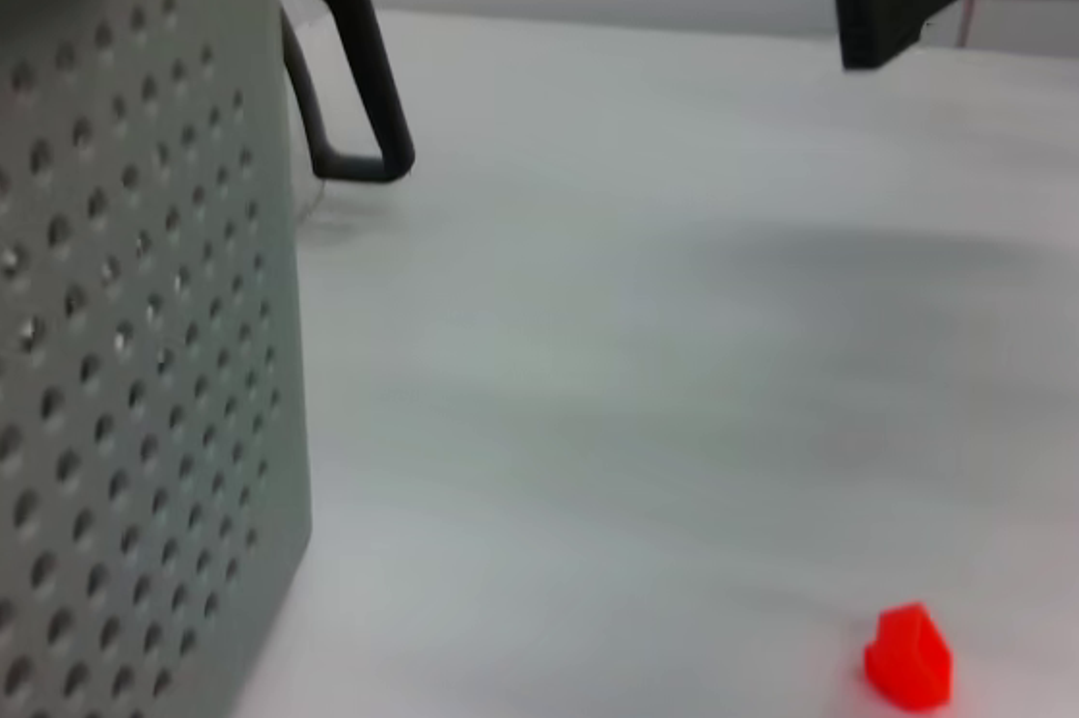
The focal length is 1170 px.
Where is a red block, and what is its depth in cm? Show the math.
Pixel: (910, 659)
Edges: (907, 603), (907, 713)
Span in pixels = 713 - 603 = 110 px
Real span: about 2.3 cm
Depth = focal length * real span / span in pixels = 1170 * 2.3 / 110 = 24.5 cm
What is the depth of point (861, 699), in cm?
24.7
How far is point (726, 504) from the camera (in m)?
0.305
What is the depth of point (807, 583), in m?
0.278
